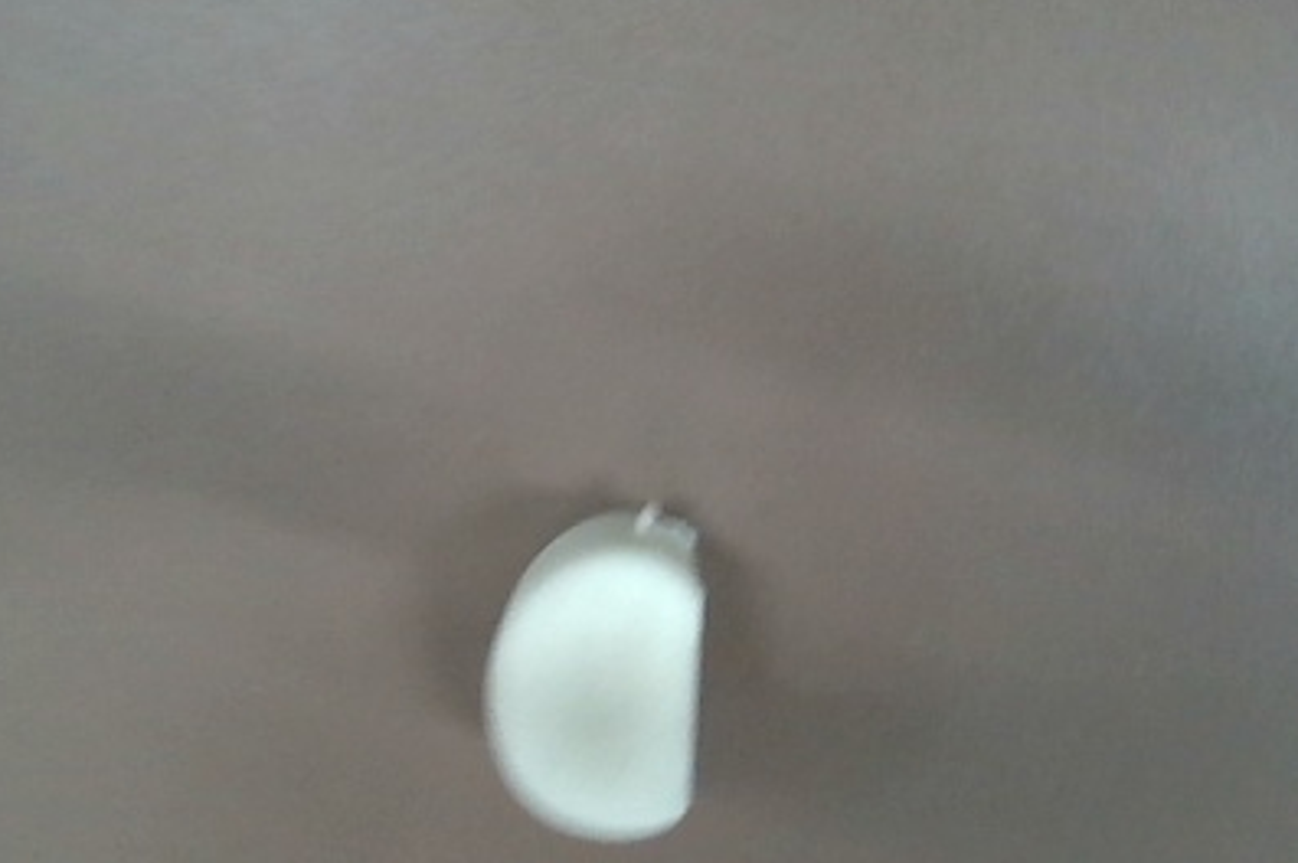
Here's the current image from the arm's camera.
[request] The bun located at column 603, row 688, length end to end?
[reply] 65 mm, roughly.
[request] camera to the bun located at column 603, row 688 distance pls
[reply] The bun located at column 603, row 688 sits about 247 mm away.
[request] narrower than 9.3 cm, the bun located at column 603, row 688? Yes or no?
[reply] yes
